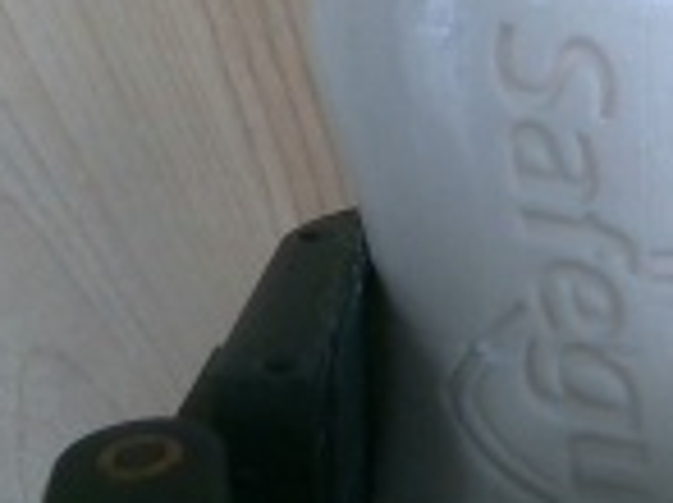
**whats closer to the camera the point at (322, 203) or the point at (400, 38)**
point at (400, 38)

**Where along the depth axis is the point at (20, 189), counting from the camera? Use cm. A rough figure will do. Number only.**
17

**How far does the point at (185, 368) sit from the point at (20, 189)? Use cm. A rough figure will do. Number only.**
4

